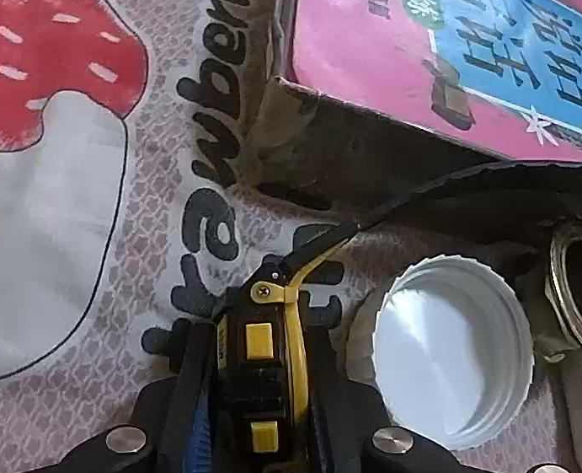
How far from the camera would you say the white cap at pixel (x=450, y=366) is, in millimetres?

approximately 131 millimetres

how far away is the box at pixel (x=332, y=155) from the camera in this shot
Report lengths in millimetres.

approximately 132 millimetres

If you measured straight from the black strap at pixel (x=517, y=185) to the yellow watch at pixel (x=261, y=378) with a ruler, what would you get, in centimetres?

approximately 8.5 centimetres

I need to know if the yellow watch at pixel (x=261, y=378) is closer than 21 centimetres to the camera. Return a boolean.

true

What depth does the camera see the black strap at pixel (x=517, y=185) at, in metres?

approximately 0.129 metres

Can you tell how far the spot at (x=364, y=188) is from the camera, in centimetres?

approximately 14.2 centimetres

